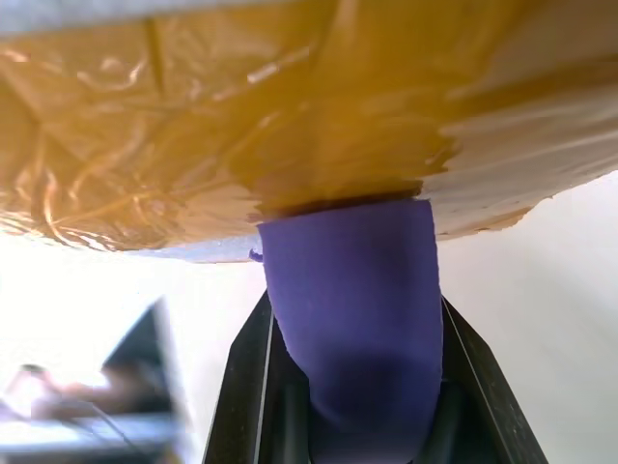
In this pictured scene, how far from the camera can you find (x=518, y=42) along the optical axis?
3.8 cm

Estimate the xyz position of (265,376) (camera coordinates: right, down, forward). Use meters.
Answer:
(-0.007, 0.023, 0.060)

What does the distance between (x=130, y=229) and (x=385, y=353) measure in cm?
4.9

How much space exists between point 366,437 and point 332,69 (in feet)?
0.18

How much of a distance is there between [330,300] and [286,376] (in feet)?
0.05

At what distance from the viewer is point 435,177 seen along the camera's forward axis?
57mm

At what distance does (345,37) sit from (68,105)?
3.1cm

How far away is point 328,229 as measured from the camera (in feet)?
0.19

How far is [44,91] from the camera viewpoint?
4.1 centimetres

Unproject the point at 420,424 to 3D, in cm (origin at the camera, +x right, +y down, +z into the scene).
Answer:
(1.8, 3.1, 6.1)

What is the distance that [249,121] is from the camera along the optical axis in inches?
1.78

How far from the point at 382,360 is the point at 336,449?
17 millimetres

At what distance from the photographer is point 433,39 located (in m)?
0.04

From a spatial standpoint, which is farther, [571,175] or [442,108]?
[571,175]

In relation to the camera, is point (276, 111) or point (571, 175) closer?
point (276, 111)

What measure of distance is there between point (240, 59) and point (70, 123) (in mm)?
23

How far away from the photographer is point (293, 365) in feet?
0.20

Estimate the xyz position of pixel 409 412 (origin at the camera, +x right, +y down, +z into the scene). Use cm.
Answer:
(1.6, 2.9, 6.1)

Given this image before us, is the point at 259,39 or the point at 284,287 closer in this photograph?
the point at 259,39

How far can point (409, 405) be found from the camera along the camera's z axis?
6.0 cm

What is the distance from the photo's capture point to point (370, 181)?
55mm
